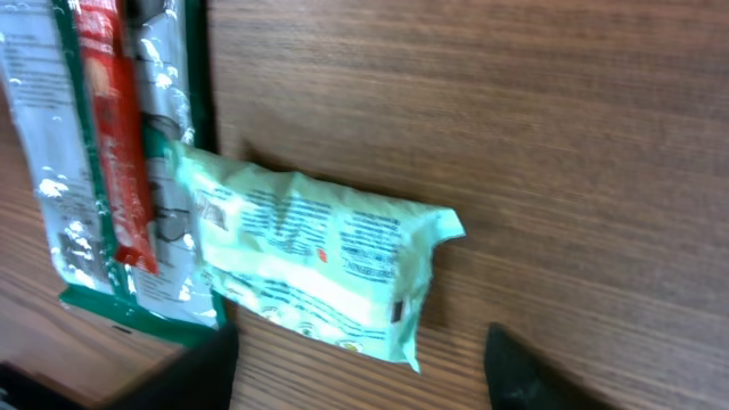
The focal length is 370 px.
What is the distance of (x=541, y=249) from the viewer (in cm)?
14.3

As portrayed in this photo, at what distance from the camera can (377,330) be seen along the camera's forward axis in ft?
0.479

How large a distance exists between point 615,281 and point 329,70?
0.447ft

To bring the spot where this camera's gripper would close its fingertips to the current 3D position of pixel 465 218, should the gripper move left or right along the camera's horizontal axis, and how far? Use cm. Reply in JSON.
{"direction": "right", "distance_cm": 4.2}

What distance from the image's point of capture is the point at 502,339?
0.082 meters

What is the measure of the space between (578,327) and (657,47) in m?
0.104

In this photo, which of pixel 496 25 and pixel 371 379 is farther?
pixel 371 379

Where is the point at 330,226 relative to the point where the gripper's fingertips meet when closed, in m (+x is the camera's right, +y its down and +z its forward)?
(-0.011, -0.027, 0.042)

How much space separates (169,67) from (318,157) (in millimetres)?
77

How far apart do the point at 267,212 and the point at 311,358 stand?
111 millimetres

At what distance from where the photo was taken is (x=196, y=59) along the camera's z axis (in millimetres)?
163

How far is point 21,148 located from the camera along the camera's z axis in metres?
0.243

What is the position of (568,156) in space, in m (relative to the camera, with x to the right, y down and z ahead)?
(0.072, -0.017, 0.128)

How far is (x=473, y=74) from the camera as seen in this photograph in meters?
0.130

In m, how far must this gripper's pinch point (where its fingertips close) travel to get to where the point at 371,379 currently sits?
0.124

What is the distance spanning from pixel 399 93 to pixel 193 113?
3.77 inches

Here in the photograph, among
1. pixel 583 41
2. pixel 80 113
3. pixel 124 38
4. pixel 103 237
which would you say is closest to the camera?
pixel 583 41

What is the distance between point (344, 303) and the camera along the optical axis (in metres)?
0.144

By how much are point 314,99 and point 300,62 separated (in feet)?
0.053

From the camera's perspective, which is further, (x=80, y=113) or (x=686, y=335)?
(x=80, y=113)

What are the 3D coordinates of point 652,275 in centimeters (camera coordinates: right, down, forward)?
(10.5, 2.6, 13.2)

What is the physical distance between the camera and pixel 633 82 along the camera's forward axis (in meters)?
0.114

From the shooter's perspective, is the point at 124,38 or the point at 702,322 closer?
the point at 702,322

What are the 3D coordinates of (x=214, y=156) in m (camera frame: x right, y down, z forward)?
(-0.062, -0.020, 0.156)

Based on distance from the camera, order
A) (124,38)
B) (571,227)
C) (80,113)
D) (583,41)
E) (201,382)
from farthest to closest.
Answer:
(80,113) > (124,38) > (571,227) > (583,41) > (201,382)

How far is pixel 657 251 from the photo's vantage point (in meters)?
0.128

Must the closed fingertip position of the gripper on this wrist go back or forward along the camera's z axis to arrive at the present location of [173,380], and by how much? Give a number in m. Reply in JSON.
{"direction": "back", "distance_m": 0.031}
